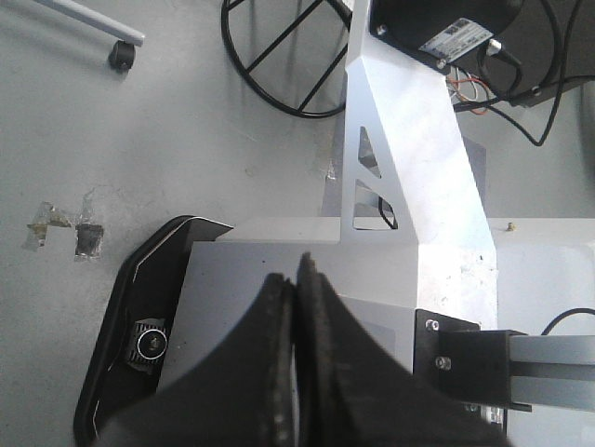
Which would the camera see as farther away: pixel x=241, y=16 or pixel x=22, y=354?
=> pixel x=241, y=16
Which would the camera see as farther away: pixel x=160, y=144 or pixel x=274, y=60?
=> pixel x=274, y=60
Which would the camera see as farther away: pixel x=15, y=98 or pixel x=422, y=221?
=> pixel x=15, y=98
